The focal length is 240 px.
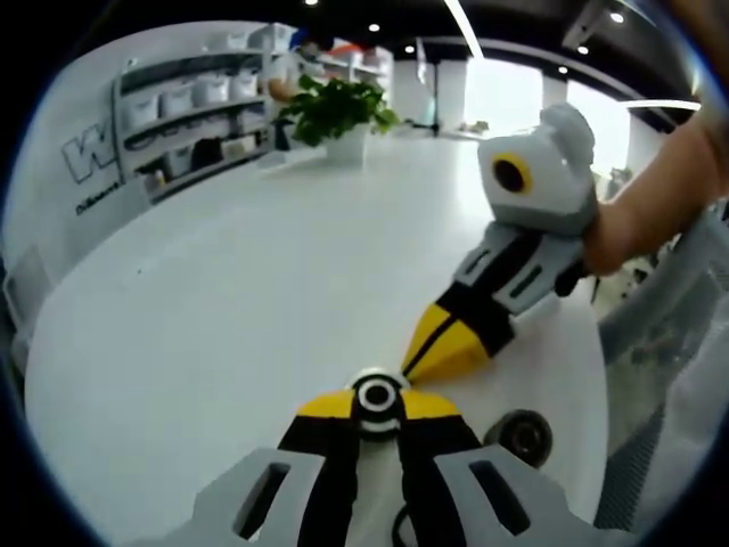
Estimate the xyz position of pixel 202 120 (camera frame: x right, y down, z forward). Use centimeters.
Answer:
(-170.0, -160.0, 157.0)

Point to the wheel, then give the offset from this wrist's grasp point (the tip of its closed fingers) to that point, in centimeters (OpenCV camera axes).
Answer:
(378, 396), offset (0.0, 0.5, 0.6)

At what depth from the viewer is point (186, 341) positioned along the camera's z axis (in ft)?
0.56

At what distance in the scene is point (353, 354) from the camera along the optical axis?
16.7 centimetres

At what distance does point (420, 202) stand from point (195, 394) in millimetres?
412

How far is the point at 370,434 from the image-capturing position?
10.8cm

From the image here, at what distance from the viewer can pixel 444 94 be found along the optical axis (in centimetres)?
364.8

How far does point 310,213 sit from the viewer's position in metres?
0.37

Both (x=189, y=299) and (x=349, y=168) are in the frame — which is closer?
(x=189, y=299)

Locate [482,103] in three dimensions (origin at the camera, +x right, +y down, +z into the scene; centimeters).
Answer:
(216.1, -345.9, 343.1)

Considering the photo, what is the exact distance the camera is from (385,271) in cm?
24.3

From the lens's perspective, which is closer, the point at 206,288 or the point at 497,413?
the point at 497,413

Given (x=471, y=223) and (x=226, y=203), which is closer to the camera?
(x=471, y=223)

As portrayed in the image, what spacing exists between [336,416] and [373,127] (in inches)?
30.74

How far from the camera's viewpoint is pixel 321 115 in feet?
1.86

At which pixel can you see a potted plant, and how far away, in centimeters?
(336, 108), 55.4 centimeters

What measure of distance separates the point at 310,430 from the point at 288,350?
106 mm

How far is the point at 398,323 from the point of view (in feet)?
0.62

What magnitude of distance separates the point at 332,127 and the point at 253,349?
2.118ft
